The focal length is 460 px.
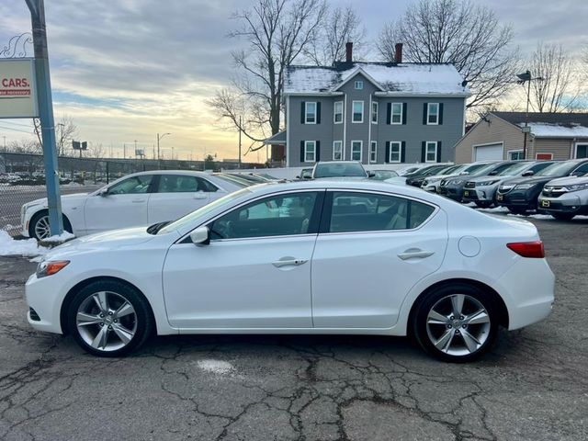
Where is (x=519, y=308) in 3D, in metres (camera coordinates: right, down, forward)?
(1.83, 0.71, 3.71)

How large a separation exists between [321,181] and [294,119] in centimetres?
3267

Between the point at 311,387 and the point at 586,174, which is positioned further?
the point at 586,174

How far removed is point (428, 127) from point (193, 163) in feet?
74.2

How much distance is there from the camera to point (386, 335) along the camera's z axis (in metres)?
4.14

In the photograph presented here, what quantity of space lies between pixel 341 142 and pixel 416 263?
3297 cm

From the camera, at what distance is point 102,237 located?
14.0 feet

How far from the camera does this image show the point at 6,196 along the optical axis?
1399 cm

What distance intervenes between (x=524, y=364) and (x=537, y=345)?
0.49m

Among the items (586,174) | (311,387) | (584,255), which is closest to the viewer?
(311,387)

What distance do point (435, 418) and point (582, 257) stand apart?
607 centimetres

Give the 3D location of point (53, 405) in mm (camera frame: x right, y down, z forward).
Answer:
(-1654, 1274, 3148)

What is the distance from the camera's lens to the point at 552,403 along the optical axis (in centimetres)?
314

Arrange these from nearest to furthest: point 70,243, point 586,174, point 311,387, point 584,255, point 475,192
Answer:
point 311,387, point 70,243, point 584,255, point 586,174, point 475,192

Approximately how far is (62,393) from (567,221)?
39.9 ft

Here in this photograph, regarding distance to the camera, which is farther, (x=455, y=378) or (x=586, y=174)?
(x=586, y=174)

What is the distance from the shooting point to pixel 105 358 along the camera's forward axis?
3883 mm

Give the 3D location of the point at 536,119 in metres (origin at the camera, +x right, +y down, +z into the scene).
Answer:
(15.32, -6.37, 28.94)

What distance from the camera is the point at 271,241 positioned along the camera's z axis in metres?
3.79

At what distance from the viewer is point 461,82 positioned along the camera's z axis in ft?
121

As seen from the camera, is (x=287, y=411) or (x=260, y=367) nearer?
(x=287, y=411)

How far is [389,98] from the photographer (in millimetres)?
36188

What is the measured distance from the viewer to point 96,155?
61.4 m
